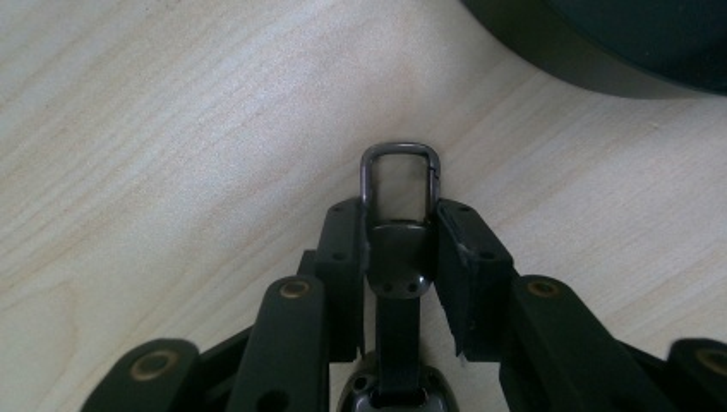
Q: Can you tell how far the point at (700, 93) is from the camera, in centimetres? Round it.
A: Roughly 7 centimetres from the viewpoint.
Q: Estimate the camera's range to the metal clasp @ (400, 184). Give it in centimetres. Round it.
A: About 9 centimetres.
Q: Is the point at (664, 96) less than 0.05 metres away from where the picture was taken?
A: No
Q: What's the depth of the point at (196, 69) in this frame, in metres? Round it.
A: About 0.10 metres from the camera.
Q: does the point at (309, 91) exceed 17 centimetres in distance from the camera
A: No
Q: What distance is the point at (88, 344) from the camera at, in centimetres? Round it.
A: I'd say 12 centimetres.
